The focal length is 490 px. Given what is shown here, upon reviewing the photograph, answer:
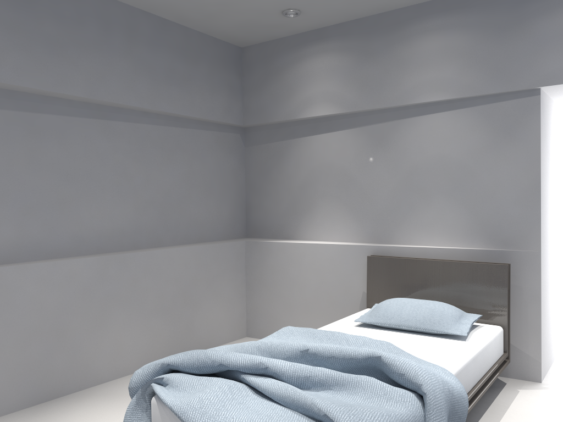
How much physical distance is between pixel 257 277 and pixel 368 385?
2510 millimetres

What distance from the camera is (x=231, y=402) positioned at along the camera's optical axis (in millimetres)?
1935

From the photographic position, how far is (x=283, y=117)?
4.45 metres

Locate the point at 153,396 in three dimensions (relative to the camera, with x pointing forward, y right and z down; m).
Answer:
(2.15, -0.56, 0.82)

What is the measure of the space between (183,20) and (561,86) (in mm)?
2841

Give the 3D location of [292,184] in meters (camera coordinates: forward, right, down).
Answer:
(4.52, 0.10, -0.24)

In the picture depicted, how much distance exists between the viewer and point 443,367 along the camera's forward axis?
2.44 meters

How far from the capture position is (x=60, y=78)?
10.5 feet

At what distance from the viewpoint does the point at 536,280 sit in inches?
131

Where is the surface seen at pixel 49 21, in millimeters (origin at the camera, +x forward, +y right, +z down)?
(3138, -1491, -1219)

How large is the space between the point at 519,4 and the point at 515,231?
5.06ft

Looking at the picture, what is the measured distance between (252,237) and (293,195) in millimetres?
656

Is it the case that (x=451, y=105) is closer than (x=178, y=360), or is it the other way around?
(x=178, y=360)

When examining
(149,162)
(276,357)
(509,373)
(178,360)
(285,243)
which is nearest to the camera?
(178,360)

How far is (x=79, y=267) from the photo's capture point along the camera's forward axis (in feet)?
10.9

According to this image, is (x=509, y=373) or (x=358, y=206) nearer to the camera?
(x=509, y=373)

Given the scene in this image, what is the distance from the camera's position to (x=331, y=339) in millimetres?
2749

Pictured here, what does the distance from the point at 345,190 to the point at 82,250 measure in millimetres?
2139

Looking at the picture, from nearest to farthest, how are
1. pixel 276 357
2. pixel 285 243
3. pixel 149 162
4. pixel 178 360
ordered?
1. pixel 178 360
2. pixel 276 357
3. pixel 149 162
4. pixel 285 243

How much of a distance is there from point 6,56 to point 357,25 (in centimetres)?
258

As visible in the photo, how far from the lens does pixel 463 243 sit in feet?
11.8

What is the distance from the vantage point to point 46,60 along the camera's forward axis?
312 cm

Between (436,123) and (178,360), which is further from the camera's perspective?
(436,123)
